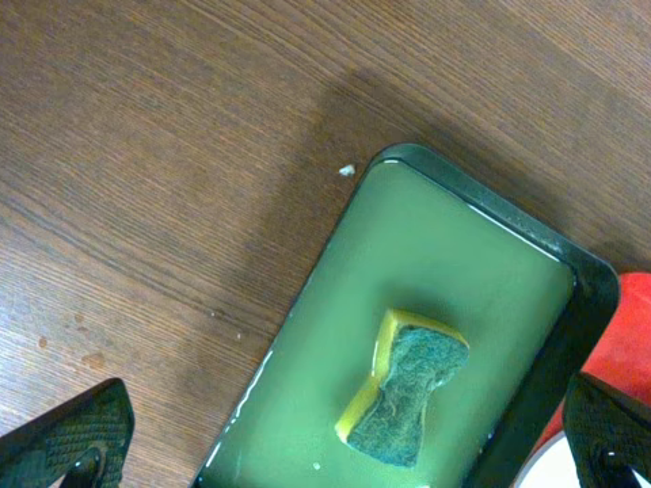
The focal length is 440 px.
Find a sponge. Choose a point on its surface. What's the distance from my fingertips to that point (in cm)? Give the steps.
Where the fingertips would meet: at (346, 400), depth ≈ 9.5 cm
Sponge: at (421, 350), depth ≈ 27.9 cm
Ahead = object depth - fingertip depth = 27.9 - 9.5 = 18.4 cm
Right of the fingertips ≈ 4.5 cm
Down from the fingertips ≈ 3.3 cm
Distance = √(ahead² + right² + down²) = √(18.4² + 4.5² + 3.3²) = 19.2 cm
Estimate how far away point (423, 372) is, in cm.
28.1
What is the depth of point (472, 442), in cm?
32.0
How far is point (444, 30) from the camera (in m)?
0.28
